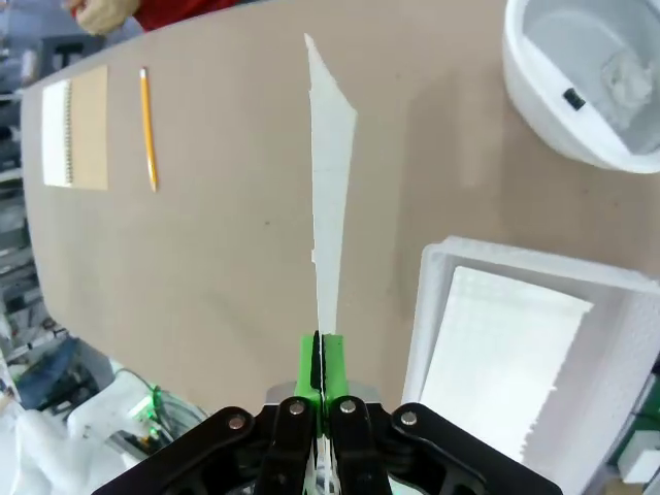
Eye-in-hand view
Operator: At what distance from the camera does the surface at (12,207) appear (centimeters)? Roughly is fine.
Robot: Around 185 centimeters
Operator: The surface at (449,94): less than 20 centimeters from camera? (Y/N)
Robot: N
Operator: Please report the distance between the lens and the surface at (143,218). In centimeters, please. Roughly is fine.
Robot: Around 50 centimeters
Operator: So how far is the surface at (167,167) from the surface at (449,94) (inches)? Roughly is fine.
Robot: Around 14 inches
